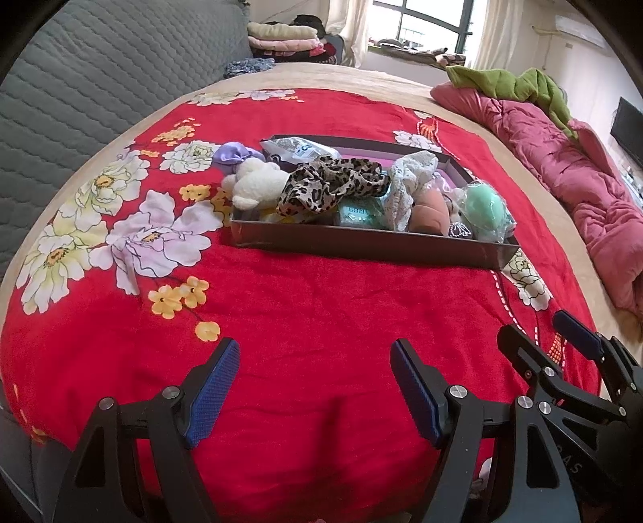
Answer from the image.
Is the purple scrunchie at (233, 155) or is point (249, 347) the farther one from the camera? The purple scrunchie at (233, 155)
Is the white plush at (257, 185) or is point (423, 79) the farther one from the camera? Point (423, 79)
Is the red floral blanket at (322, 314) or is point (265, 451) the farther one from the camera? The red floral blanket at (322, 314)
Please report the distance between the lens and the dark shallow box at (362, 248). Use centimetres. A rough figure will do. Approximately 21 centimeters
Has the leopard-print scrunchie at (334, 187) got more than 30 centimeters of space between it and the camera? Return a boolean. False
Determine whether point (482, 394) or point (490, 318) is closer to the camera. Point (482, 394)
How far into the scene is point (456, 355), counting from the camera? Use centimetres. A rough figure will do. Approximately 17 centimeters
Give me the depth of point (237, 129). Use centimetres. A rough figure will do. Approximately 38 centimeters
